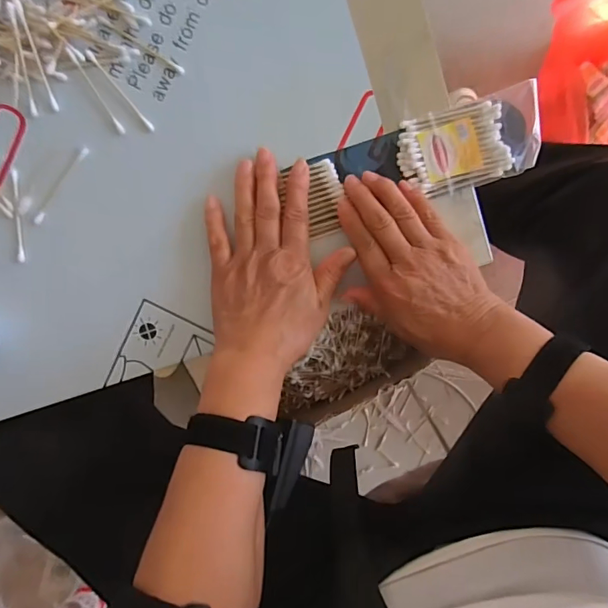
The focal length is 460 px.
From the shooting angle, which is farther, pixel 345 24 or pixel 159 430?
pixel 159 430

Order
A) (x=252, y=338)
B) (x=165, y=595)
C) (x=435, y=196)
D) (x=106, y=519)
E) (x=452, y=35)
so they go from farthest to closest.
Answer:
1. (x=452, y=35)
2. (x=106, y=519)
3. (x=435, y=196)
4. (x=252, y=338)
5. (x=165, y=595)

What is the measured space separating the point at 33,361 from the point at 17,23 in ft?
0.83

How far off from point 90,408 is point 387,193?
1.043 feet

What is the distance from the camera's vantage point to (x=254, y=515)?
299 millimetres

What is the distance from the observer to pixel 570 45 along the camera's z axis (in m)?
0.69

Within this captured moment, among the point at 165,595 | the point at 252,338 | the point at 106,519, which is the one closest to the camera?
the point at 165,595

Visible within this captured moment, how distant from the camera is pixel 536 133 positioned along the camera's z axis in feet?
1.17

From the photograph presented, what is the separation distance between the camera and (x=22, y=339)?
1.339ft

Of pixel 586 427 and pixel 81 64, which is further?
pixel 81 64

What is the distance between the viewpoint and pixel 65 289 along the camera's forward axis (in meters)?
0.40

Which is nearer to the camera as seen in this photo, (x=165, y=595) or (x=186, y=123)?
(x=165, y=595)

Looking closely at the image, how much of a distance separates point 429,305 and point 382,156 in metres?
0.13

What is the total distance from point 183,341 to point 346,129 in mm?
220

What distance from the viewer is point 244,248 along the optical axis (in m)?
0.37

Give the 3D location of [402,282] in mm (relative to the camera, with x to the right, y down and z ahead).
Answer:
(74, -15, 337)

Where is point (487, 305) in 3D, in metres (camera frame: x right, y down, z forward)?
(0.136, 0.001, 0.327)

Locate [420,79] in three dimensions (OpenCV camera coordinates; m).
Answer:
(0.096, -0.179, 0.377)

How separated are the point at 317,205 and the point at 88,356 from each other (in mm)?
228

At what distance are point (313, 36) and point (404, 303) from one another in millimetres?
225

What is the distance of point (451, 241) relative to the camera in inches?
13.54

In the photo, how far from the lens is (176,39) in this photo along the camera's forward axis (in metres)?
0.39

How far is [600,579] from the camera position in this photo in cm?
26.2
